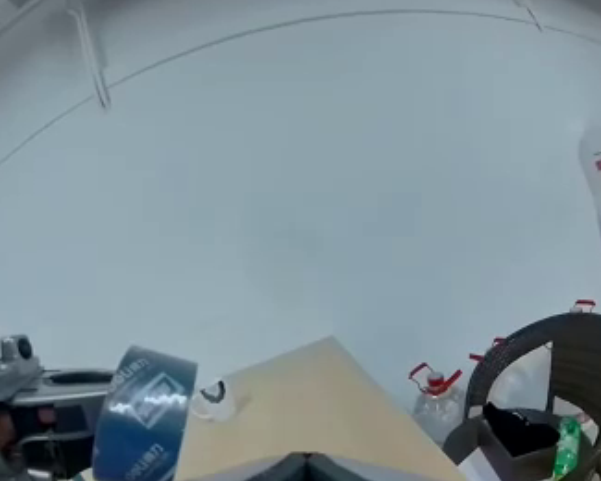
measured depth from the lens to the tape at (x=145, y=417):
11.3 centimeters.
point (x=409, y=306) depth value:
105.4 centimeters.
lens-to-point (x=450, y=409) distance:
77.6 centimeters.
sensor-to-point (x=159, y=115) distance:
115.4 centimeters.
